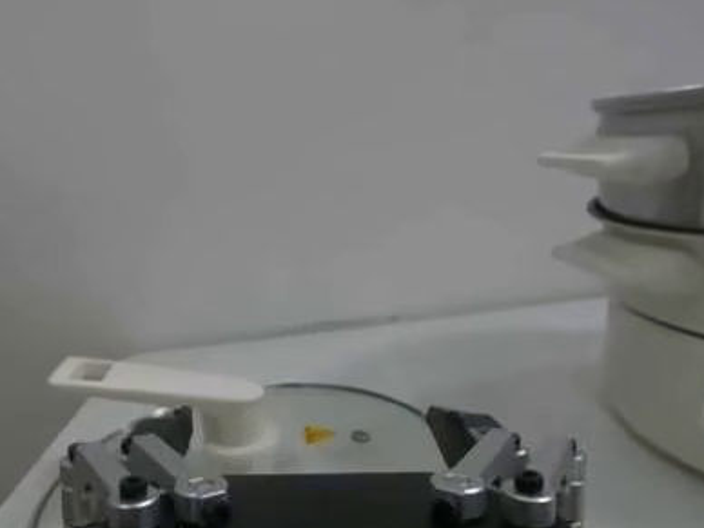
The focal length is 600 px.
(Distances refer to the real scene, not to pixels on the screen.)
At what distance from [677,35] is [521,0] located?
0.556 feet

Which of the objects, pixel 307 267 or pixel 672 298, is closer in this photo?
pixel 672 298

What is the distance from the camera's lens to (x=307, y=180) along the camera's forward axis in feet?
2.209

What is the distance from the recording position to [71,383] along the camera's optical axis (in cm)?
35.2

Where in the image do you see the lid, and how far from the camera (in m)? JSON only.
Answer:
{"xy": [358, 416], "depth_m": 0.471}

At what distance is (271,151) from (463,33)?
239mm

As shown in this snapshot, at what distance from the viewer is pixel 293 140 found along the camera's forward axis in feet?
2.172

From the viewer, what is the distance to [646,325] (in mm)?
375

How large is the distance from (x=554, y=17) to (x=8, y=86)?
59.3cm

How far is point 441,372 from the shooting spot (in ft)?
1.808

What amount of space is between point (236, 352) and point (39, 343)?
25.7 centimetres

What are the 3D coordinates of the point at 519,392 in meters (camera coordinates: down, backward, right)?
(0.104, -0.498, 0.134)

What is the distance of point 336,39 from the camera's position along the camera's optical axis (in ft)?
2.106

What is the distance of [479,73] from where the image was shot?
663 mm

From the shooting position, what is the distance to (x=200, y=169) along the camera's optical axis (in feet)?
2.164

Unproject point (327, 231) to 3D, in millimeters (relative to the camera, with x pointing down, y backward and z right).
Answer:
(-37, -688, -30)

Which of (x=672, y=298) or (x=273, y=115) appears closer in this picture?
(x=672, y=298)
